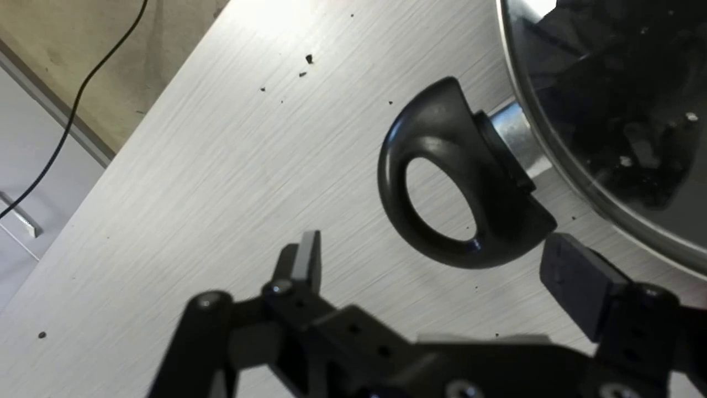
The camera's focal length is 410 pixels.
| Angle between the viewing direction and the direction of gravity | 27° |
